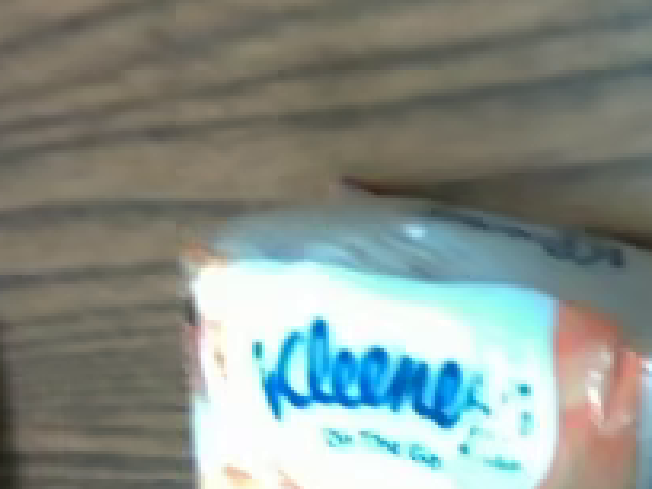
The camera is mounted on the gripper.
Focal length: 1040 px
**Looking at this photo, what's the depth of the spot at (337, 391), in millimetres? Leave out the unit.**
100

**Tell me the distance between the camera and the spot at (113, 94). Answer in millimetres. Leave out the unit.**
145

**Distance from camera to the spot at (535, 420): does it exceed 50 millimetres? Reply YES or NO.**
YES

